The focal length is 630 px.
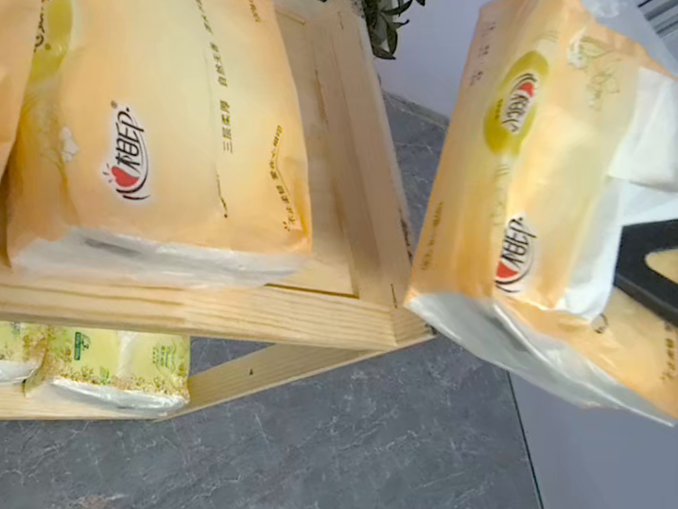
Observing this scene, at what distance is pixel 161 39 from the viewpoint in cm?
18.8

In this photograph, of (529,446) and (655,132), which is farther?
(529,446)

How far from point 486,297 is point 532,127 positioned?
0.052 metres

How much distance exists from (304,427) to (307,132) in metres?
0.298

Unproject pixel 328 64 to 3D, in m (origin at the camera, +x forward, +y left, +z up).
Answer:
(0.337, 0.008, 0.092)

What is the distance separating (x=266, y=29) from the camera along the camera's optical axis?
24.6 cm

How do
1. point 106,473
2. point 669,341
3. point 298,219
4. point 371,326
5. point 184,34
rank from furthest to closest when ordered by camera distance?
1. point 106,473
2. point 371,326
3. point 669,341
4. point 298,219
5. point 184,34

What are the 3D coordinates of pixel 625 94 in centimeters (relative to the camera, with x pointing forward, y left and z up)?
(23.2, -8.6, 4.8)

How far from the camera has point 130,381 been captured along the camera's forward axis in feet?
1.180

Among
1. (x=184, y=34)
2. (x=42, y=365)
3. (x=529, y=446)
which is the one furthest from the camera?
(x=529, y=446)

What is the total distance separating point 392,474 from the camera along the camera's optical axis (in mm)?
604

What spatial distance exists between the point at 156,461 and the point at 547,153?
0.324 m

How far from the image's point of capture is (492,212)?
21.4 cm

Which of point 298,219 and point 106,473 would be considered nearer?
point 298,219

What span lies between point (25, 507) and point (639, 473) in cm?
66.5

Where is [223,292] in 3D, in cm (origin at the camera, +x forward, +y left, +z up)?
(23.8, 4.4, -1.4)

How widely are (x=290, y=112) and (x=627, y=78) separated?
0.348 feet

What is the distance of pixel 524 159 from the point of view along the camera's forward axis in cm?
21.7

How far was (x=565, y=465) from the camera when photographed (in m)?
0.833

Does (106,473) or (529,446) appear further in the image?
(529,446)

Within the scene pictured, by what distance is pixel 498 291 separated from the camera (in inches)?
8.20

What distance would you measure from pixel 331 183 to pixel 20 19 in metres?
0.179

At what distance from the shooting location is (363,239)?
0.310m
